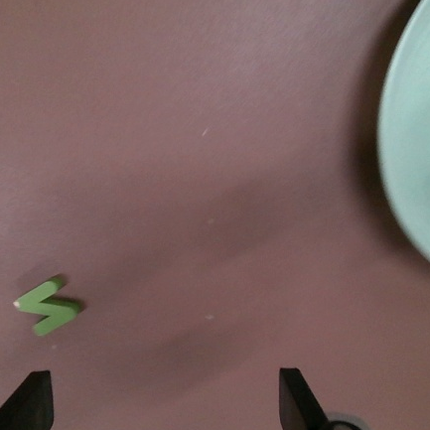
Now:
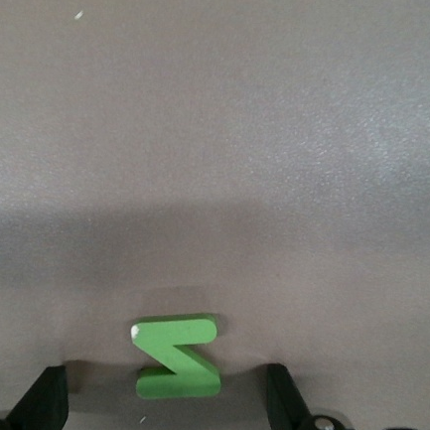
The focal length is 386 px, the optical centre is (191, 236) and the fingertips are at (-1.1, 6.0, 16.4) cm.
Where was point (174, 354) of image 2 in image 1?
[43, 306]
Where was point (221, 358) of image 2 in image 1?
[73, 295]
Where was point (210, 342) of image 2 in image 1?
[56, 291]
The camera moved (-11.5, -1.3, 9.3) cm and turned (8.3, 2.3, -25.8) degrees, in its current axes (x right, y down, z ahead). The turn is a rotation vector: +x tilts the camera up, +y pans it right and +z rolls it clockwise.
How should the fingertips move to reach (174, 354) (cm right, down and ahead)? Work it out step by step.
Match in image 1: (43, 306)
Lens distortion: small
With the camera's turn undone = (43, 306) rotated by (-8.3, -2.3, 25.8) degrees = (-8, 286)
Shift in x = -8 − 174 = -182 px
Pixels from centre = -8 − 191 = -199 px
Depth = (focal length × move right − pixels from centre × move ahead) ÷ shift = (386 × (-11.5) − (-199) × 9.3) ÷ (-182) = (-4439 − (-1850.7)) ÷ (-182) = -2588.3 ÷ (-182) = 14.2 cm
Right of the camera = (x − centre x) × depth ÷ focal length = (174 − 191) × 14.2 ÷ 386 = -0.6 cm
Down from the camera = (y − centre y) × depth ÷ focal length = (354 − 236) × 14.2 ÷ 386 = 4.3 cm
From the fingertips = (right, down, depth) − fingertips = (-0.6, 4.3, 14.2) − (-1.1, 6.0, 16.4) = (0.5, -1.7, -2.2) cm
Between the fingers? no
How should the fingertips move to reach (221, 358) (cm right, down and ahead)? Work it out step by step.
Match in image 1: (73, 295)
Lens distortion: small
With the camera's turn undone = (73, 295) rotated by (-8.3, -2.3, 25.8) degrees = (26, 289)
Shift in x = 26 − 221 = -195 px
Pixels from centre = 26 − 191 = -165 px
Depth = (focal length × move right − pixels from centre × move ahead) ÷ shift = (386 × (-11.5) − (-165) × 9.3) ÷ (-195) = (-4439 − (-1534.5)) ÷ (-195) = -2904.5 ÷ (-195) = 14.9 cm
Right of the camera = (x − centre x) × depth ÷ focal length = (221 − 191) × 14.9 ÷ 386 = 1.2 cm
Down from the camera = (y − centre y) × depth ÷ focal length = (358 − 236) × 14.9 ÷ 386 = 4.7 cm
From the fingertips = (right, down, depth) − fingertips = (1.2, 4.7, 14.9) − (-1.1, 6.0, 16.4) = (2.3, -1.3, -1.5) cm
Between the fingers? maybe
